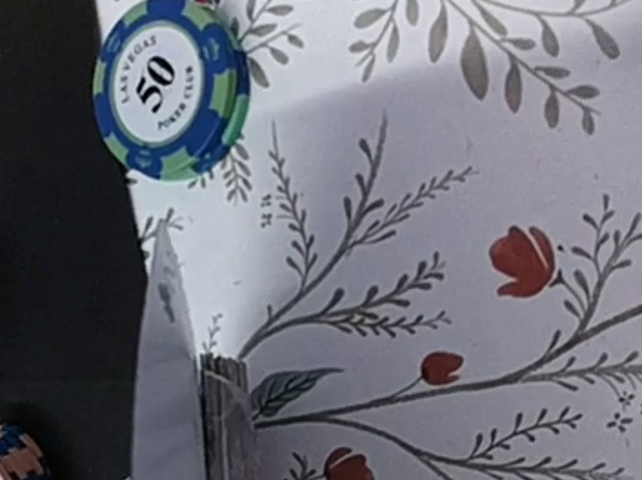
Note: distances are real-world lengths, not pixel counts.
The straight-line distance between pixel column 91, row 75 and pixel column 275, row 293 is 72 mm.
In the real scene, pixel column 330, row 139 and pixel column 602, row 380 are separated by 66 mm, point to point.
From the viewpoint of this photo, pixel column 602, row 380 is 97 mm away.
distance from pixel column 453, row 437 to pixel column 268, row 390 is roughly 41 mm
Between pixel column 91, row 75 and pixel column 453, row 437, the one that lies farther from the camera is pixel column 91, row 75.
The distance between the lens and pixel column 268, row 390 is 130 mm.
Pixel column 330, row 139 appears at a camera distance of 117 mm.
Measured from the camera, the closer of pixel column 0, row 422 and pixel column 275, row 293 is pixel column 275, row 293.
